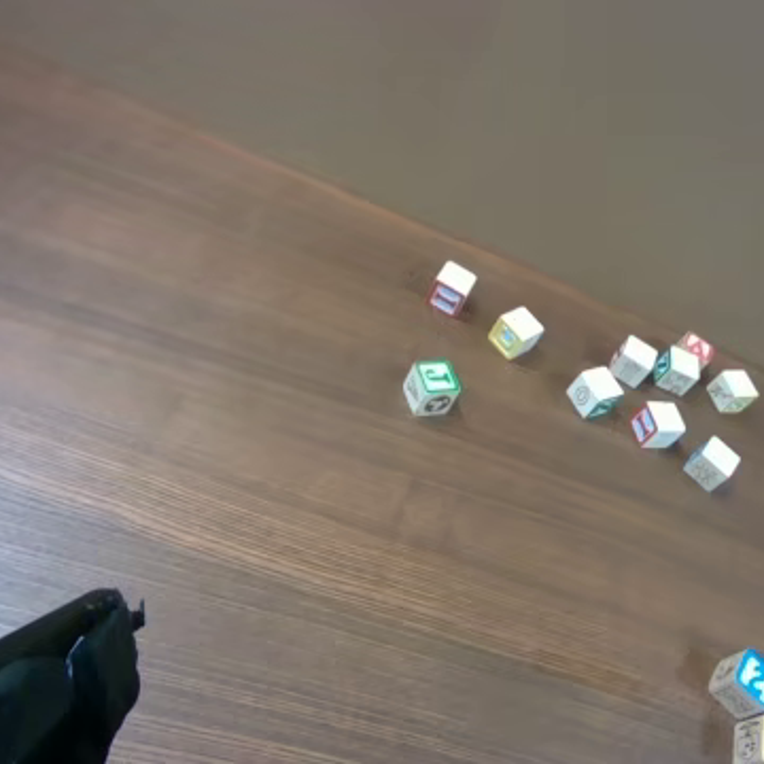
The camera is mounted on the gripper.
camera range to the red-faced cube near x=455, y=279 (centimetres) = 58.8
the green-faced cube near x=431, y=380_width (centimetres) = 4.2
